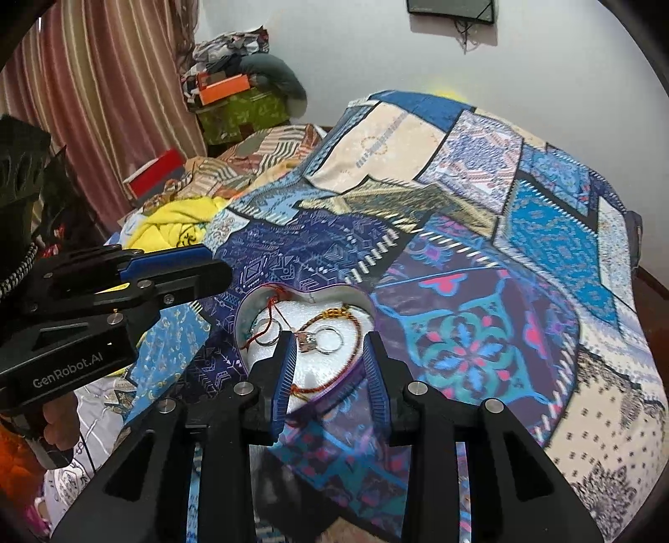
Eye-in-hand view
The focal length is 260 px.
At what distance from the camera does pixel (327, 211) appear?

287 mm from the camera.

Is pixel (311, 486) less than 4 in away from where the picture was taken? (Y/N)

N

